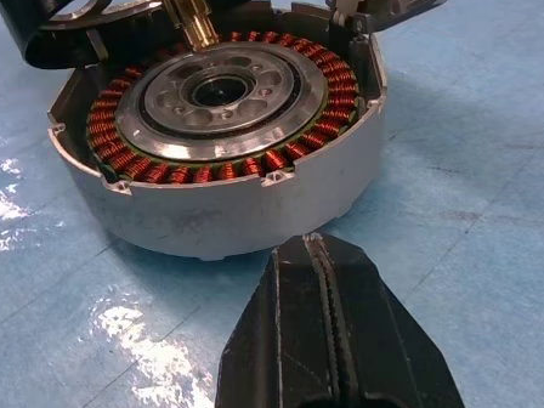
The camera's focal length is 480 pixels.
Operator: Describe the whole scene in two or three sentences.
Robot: A round grey housing sits on a shiny light-blue surface, with a ring of copper-coloured coils around a metal disc inside it. Black parts and a brass-coloured piece are above the disc at the top of the view. A dark, tapered gripper tip points up from the bottom edge.
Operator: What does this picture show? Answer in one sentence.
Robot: It shows an opened motor-like device with copper-coloured windings on a blue surface, seen from behind a black gripper.
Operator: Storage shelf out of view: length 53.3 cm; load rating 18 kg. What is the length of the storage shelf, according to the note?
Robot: The storage shelf is 53.3 cm long.
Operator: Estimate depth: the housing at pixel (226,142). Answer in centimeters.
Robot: ~12.5 cm
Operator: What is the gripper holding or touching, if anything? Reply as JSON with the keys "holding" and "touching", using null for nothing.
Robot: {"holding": null, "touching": null}
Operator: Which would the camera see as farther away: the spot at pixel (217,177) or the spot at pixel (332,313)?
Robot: The spot at pixel (217,177)
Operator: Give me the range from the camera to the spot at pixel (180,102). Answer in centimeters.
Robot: ~13.9 cm
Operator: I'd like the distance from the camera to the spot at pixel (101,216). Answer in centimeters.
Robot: ~12.5 cm
